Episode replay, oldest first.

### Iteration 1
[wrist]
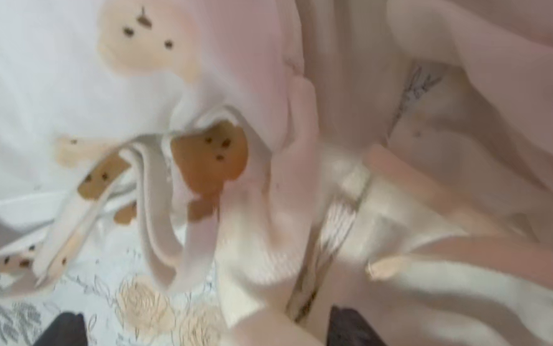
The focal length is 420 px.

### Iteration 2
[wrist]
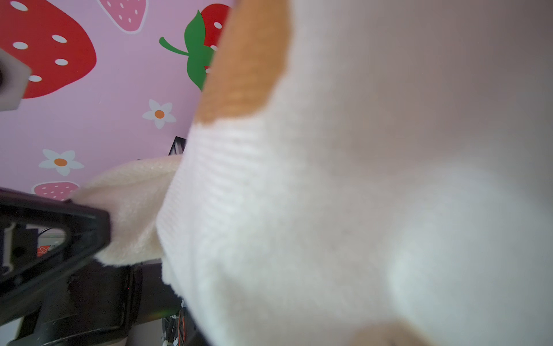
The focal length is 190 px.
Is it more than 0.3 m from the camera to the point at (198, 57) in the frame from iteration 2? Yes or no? yes
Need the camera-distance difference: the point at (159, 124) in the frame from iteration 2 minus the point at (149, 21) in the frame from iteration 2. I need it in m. 0.098 m
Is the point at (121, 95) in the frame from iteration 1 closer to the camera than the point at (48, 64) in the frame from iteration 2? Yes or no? yes
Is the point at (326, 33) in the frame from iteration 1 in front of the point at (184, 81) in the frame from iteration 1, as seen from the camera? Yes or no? no
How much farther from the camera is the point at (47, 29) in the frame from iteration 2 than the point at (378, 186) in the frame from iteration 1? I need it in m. 0.092 m
